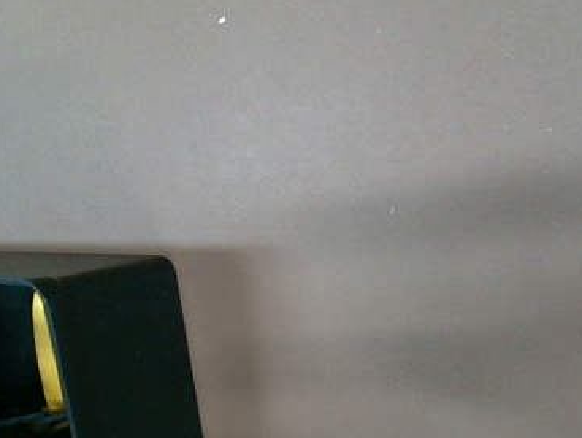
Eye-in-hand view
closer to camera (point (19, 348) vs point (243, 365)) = Point (243, 365).
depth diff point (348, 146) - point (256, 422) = -8.1 centimeters.
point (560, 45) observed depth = 25.4 centimeters.
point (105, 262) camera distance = 41.0 centimeters.
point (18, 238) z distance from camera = 52.8 centimeters.
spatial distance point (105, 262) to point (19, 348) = 20.1 centimeters.
